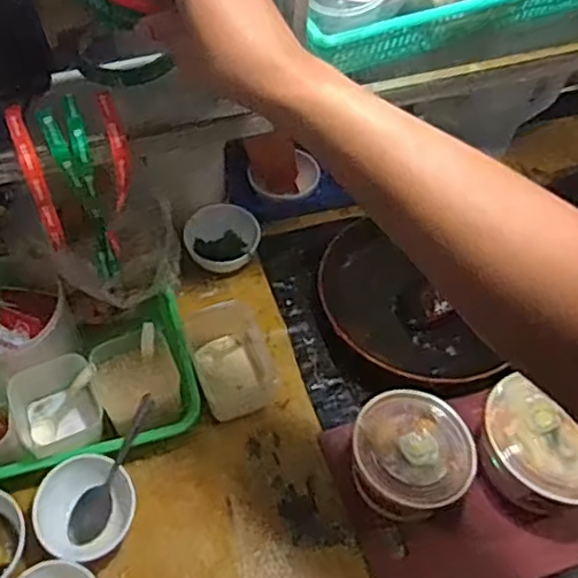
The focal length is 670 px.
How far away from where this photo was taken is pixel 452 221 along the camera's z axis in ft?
1.25

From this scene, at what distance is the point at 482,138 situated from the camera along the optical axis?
95.3 centimetres

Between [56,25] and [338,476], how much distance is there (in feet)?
1.69

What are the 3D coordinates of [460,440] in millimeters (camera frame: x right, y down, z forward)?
(154, 136, 669)

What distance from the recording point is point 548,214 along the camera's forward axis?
1.218 feet

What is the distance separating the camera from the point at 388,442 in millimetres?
669

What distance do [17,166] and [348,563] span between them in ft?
1.54

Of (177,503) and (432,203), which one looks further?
(177,503)

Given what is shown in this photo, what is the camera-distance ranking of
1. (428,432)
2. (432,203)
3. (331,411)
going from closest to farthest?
(432,203)
(428,432)
(331,411)

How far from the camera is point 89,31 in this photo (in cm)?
54.5

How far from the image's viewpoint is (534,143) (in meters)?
0.96

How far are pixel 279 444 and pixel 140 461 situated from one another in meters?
0.14

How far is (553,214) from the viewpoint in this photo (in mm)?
372

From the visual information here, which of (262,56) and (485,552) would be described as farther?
(485,552)

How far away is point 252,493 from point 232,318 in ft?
0.60

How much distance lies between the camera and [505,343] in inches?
15.91

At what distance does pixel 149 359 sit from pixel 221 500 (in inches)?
6.09

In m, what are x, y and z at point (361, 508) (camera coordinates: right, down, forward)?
(0.068, 0.213, 0.711)

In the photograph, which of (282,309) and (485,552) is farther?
(282,309)

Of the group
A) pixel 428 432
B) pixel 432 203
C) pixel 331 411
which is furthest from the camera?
pixel 331 411

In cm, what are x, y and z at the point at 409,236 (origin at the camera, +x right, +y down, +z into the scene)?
(7.0, -3.2, 40.8)

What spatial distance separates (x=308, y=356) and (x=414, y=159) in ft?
1.42

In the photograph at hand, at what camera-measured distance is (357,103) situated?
398 millimetres
